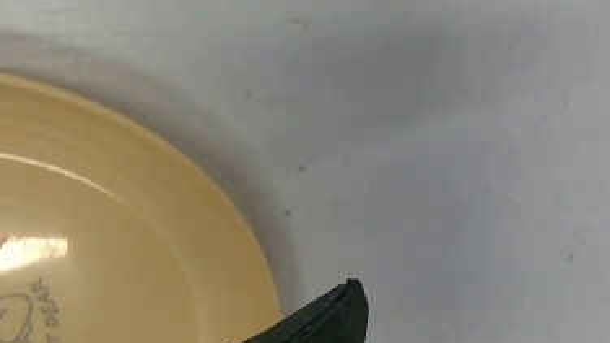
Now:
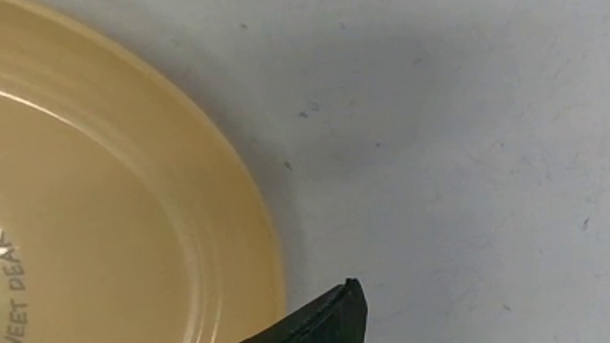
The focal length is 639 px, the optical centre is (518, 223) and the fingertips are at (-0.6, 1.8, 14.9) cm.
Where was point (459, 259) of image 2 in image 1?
[448, 292]
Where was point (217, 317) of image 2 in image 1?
out of view
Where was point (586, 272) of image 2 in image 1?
[570, 304]
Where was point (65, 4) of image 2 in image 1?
[73, 80]
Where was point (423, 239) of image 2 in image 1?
[414, 274]
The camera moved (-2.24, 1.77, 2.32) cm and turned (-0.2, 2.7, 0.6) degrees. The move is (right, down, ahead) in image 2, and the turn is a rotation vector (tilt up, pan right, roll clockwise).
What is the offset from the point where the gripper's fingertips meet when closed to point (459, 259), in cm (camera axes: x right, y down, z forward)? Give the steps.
In image 1: (448, 292)
Lens distortion: small
Without the rotation = (448, 292) rotated by (0.2, -2.7, -0.6) degrees = (418, 291)
Shift in x = 418 − 459 = -41 px
Pixels from centre = 418 − 518 = -100 px
Depth = (focal length × move right − pixels from centre × move ahead) / shift = (639 × (-2.24) − (-100) × 2.32) / (-41) = (-1431.36 − (-232)) / (-41) = -1199.36 / (-41) = 29.3 cm
Right of the camera = (x − centre x) × depth / focal length = (459 − 518) × 29.3 / 639 = -2.7 cm
Down from the camera = (y − centre y) × depth / focal length = (259 − 223) × 29.3 / 639 = 1.7 cm
From the fingertips = (right, down, depth) − fingertips = (-2.7, 1.7, 29.3) − (-0.6, 1.8, 14.9) = (-2.1, -0.1, 14.4) cm
Would the fingertips close on that exact spot? no
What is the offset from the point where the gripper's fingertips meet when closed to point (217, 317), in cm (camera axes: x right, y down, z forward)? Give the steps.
In image 1: out of view, so can't triangulate
Depth ≈ 22.9 cm
Right of the camera = (x − centre x) × depth / focal length = (217 − 518) × 22.9 / 639 = -10.8 cm
Down from the camera = (y − centre y) × depth / focal length = (317 − 223) × 22.9 / 639 = 3.4 cm
From the fingertips = (right, down, depth) − fingertips = (-10.8, 3.4, 22.9) − (-0.6, 1.8, 14.9) = (-10.2, 1.6, 8.0) cm
Would the fingertips close on that exact spot? no
